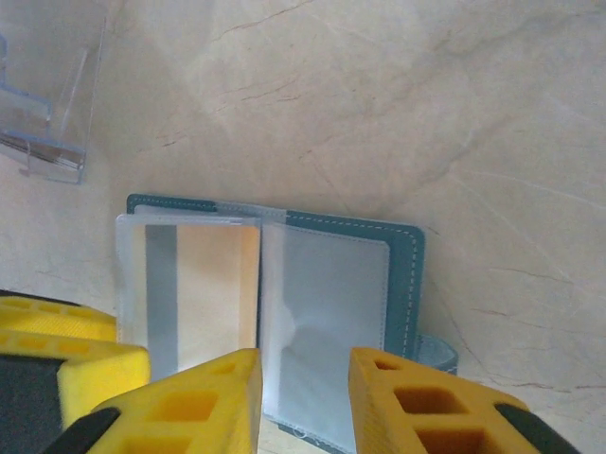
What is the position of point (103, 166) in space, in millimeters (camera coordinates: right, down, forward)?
(-115, -36, 218)

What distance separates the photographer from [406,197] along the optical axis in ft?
0.471

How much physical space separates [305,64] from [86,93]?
14.1cm

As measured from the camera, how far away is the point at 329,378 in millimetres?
161

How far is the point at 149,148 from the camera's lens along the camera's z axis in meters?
0.200

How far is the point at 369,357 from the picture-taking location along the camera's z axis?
8.2cm

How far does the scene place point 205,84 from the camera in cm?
17.8

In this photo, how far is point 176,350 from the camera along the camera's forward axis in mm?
168

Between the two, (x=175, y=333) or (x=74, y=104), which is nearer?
(x=175, y=333)

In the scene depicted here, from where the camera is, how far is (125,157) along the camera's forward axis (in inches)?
8.21

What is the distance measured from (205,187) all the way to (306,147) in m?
0.058

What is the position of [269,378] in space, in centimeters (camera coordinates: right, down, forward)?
(-1.4, 7.1, 17.6)

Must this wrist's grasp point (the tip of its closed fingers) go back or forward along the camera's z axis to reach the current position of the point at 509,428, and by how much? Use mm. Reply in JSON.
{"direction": "back", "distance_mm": 37}

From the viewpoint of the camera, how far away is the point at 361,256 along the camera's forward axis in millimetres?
150

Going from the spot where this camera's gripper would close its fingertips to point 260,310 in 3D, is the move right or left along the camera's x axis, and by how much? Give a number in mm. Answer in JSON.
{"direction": "left", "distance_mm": 19}

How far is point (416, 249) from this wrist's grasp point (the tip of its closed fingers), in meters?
0.071

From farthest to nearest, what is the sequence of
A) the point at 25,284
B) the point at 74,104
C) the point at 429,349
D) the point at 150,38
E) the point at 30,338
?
the point at 25,284 > the point at 74,104 > the point at 150,38 > the point at 429,349 > the point at 30,338

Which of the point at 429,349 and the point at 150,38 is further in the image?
the point at 150,38

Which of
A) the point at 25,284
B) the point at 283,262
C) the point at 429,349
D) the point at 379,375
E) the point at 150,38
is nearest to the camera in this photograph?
the point at 379,375

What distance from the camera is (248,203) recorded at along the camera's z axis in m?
0.176

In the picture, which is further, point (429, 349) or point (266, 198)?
point (266, 198)

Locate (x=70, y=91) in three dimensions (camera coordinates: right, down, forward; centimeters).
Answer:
(-13.6, -8.2, 22.0)

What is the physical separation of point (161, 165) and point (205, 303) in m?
0.078

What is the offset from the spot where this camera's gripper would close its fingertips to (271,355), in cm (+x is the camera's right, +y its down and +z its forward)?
(-1.4, 2.4, 8.1)

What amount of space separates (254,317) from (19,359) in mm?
90

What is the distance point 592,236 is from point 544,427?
0.295 feet

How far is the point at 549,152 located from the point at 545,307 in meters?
0.053
